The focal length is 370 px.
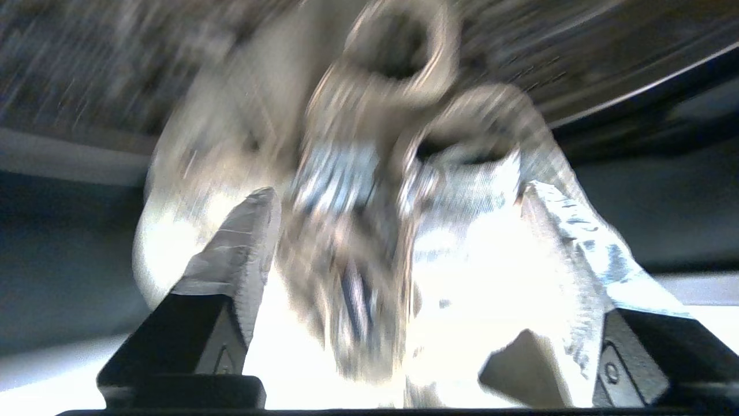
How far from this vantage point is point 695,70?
195 mm

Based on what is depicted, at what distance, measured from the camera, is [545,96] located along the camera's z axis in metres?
0.25

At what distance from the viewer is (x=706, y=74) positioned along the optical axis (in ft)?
0.63

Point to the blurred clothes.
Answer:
(462, 260)
